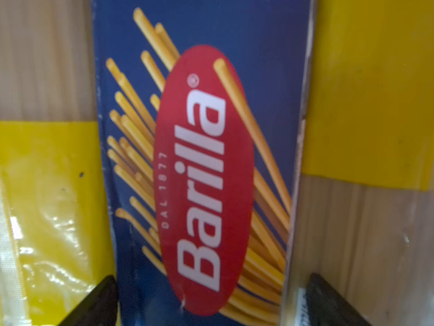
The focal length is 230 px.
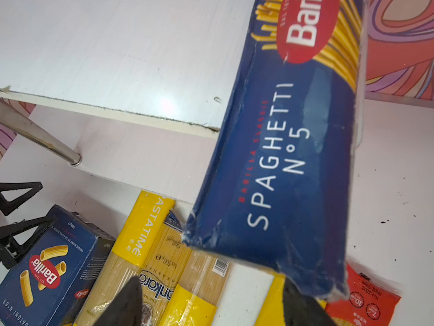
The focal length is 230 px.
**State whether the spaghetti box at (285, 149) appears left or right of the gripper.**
Right.

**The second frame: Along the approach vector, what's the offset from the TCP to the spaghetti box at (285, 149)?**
~3 centimetres.

